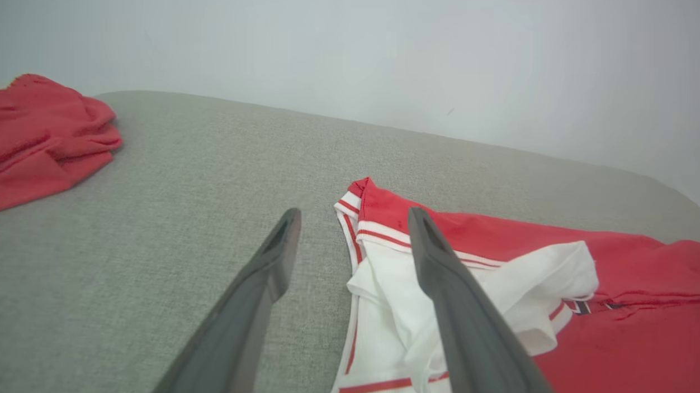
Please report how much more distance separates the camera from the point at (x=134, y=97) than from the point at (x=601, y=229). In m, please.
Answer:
0.083
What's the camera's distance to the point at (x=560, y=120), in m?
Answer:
0.592
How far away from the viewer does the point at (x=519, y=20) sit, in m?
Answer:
0.487
